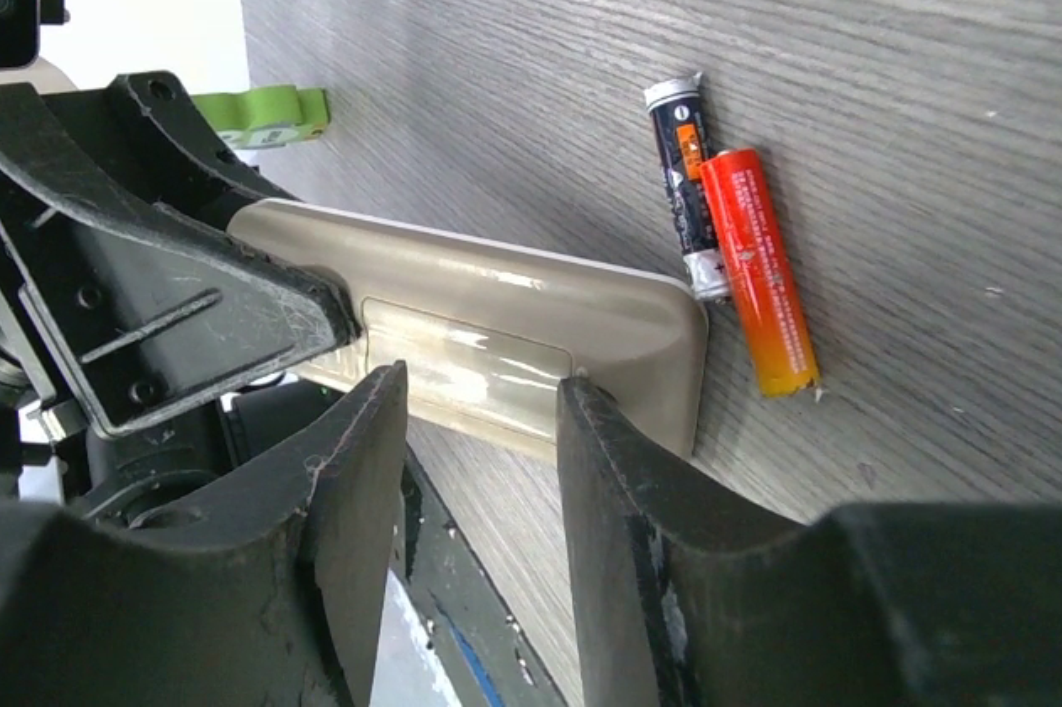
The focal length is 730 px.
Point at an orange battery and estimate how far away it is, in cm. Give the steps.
Position in the image: (734, 180)
Edges: (724, 152), (792, 392)
Size in the image = √((792 - 724)² + (392 - 152)²) = 249 px
Physical size ≈ 4.2 cm
Distance from the camera = focal length × physical size / size in the image = 730 × 4.2 / 249 = 12.3 cm
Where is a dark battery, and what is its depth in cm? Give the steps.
Position in the image: (675, 96)
Edges: (671, 80), (705, 299)
Size in the image = √((705 - 671)² + (299 - 80)²) = 222 px
Physical size ≈ 4.1 cm
Distance from the camera = focal length × physical size / size in the image = 730 × 4.1 / 222 = 13.5 cm
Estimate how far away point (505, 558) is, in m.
0.28
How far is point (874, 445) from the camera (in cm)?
12.0
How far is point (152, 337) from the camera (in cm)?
19.9
